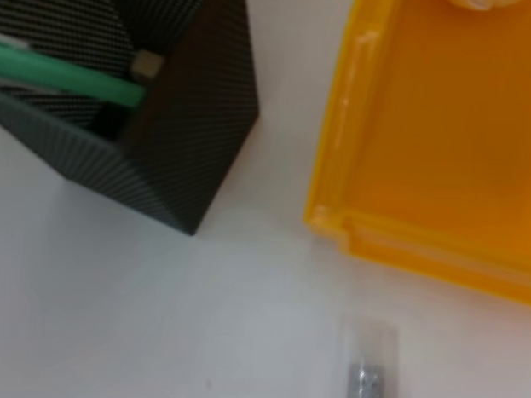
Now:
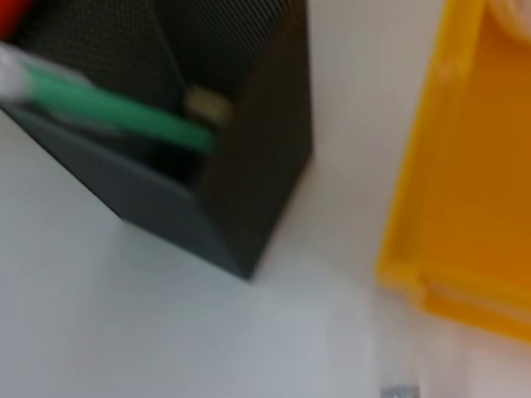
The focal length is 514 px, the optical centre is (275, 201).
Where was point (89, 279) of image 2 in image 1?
[7, 222]
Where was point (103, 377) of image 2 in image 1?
[26, 319]
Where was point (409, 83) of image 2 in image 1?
[340, 11]
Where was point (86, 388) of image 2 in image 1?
[9, 331]
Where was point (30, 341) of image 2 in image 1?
out of view
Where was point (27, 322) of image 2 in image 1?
out of view
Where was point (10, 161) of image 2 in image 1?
out of view
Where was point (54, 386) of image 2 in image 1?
out of view
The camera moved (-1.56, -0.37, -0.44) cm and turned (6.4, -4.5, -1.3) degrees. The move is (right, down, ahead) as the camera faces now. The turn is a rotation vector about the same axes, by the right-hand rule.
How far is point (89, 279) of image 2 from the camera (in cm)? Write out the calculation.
Same point in image 1: (7, 222)
Lens distortion: small
With the camera's turn undone = (7, 222) rotated by (-6.4, 4.5, 1.3) degrees = (53, 273)
Disparity in x = 53 - 89 = -36 px
Pixels from centre = 53 - 275 = -222 px
Depth = (focal length * move right - pixels from centre * move ahead) / disparity = (514 * (-1.56) - (-222) * (-0.44)) / (-36) = (-801.84 - 97.68) / (-36) = -899.52 / (-36) = 25.0 cm
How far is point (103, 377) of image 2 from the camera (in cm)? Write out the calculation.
Same point in image 1: (26, 319)
Lens distortion: small
With the camera's turn undone = (26, 319) rotated by (-6.4, 4.5, 1.3) degrees = (64, 371)
Disparity in x = 64 - 103 = -39 px
Pixels from centre = 64 - 275 = -211 px
Depth = (focal length * move right - pixels from centre * move ahead) / disparity = (514 * (-1.56) - (-211) * (-0.44)) / (-39) = (-801.84 - 92.84) / (-39) = -894.68 / (-39) = 22.9 cm
